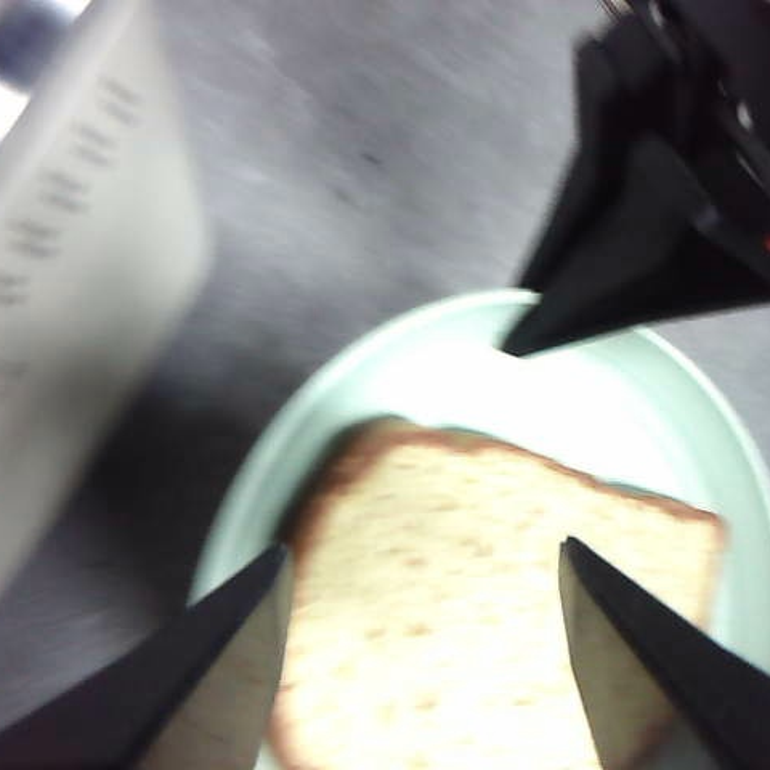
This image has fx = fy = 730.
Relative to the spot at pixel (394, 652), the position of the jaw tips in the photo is higher.
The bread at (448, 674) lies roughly 7.6cm from the fingertips.
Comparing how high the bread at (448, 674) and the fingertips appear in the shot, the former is lower.
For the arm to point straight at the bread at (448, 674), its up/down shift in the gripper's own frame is 6.3cm down.
